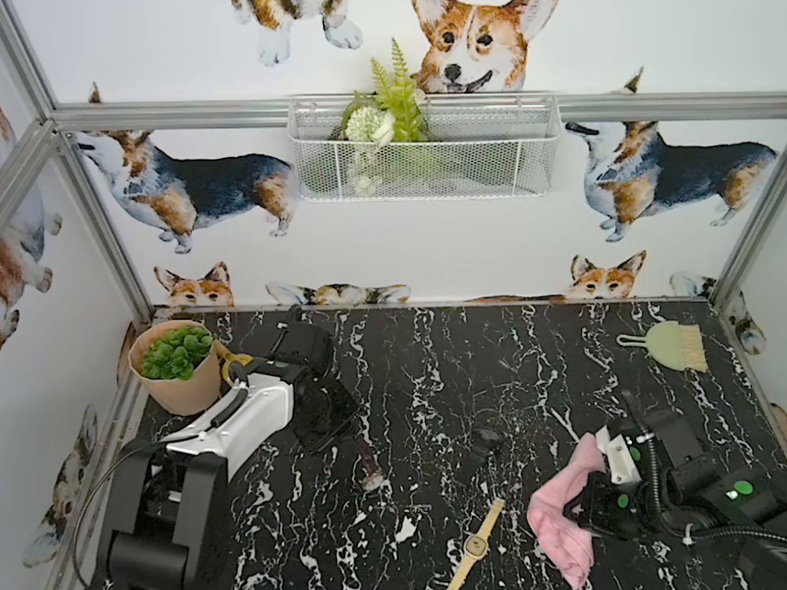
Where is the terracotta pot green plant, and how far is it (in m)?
(177, 360), 0.968 m
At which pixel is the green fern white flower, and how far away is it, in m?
(393, 113), 0.834 m
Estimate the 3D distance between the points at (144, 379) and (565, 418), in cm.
71.0
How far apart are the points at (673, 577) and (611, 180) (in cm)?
66.0
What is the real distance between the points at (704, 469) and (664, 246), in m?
0.70
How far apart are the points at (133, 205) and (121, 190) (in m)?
0.04
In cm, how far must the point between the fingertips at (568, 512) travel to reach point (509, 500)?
17.3
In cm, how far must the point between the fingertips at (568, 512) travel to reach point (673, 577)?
22.3
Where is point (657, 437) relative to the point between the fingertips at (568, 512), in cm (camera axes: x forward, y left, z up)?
-18.6, -4.2, 12.3
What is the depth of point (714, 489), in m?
0.57
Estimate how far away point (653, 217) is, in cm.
113.4
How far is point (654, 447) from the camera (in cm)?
61.4
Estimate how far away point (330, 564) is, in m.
0.90
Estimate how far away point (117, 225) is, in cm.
111.3
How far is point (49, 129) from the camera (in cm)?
91.3
